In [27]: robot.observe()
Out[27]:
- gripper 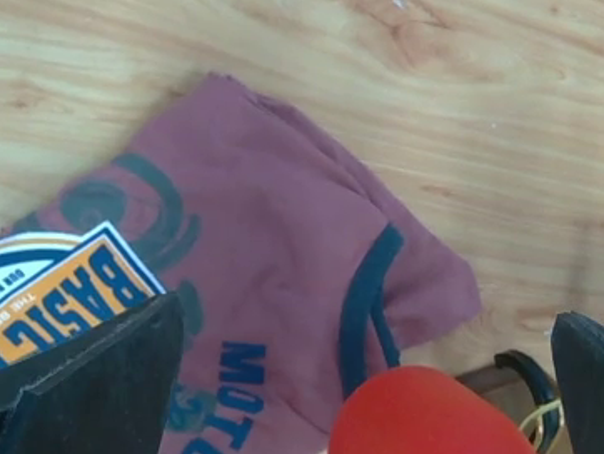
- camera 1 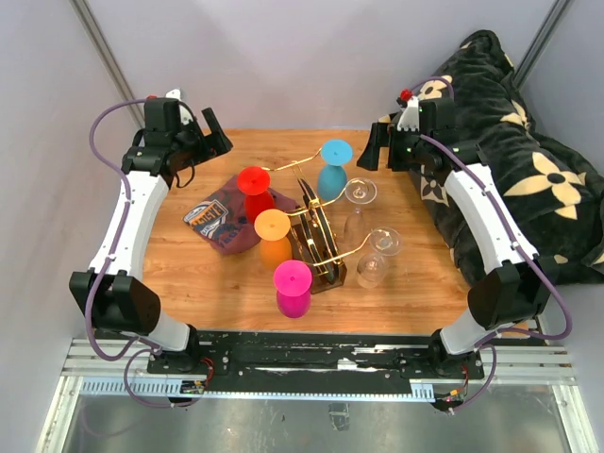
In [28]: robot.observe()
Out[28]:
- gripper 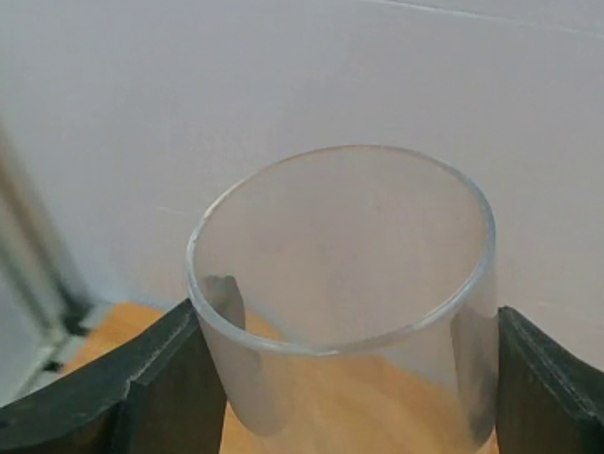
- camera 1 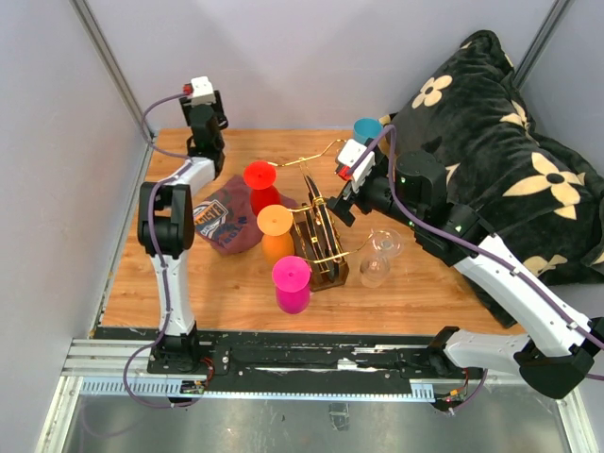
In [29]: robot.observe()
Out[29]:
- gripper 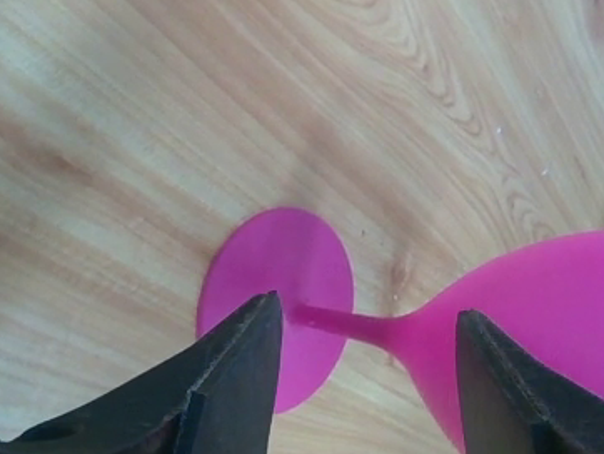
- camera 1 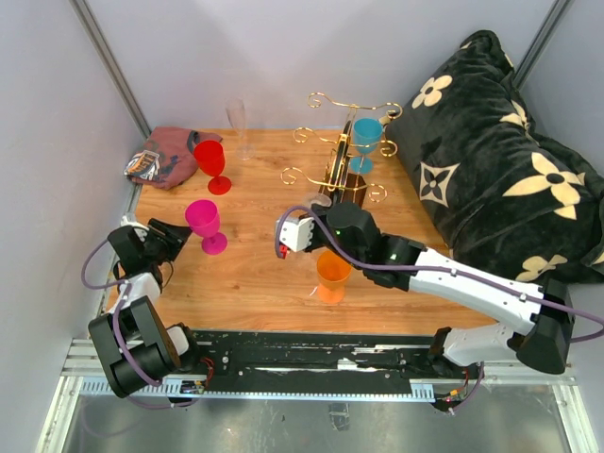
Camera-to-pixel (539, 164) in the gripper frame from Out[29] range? ~38.3 centimeters.
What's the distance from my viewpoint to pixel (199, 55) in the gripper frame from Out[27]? ~42.0 centimeters.
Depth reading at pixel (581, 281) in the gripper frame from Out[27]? ~49.6 centimeters.
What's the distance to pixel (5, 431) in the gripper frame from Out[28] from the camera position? ~7.6 centimeters.
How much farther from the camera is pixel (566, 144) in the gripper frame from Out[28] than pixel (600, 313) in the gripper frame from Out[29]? 10.5 centimeters.
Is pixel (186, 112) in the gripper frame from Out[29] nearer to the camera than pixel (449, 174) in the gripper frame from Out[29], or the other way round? Pixel (186, 112) in the gripper frame from Out[29].
